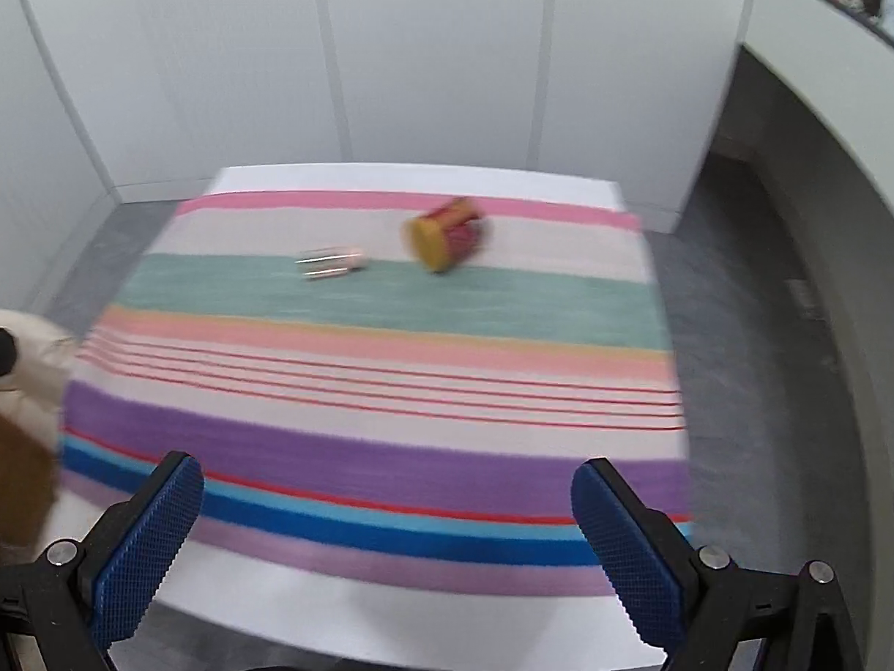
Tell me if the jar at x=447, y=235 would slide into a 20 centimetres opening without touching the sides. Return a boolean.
true
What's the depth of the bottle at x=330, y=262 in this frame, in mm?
Depth: 449 millimetres.
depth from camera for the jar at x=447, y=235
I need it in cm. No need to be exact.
I'd estimate 42 centimetres.
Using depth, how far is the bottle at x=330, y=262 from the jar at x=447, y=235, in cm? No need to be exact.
Somewhere around 12 centimetres.
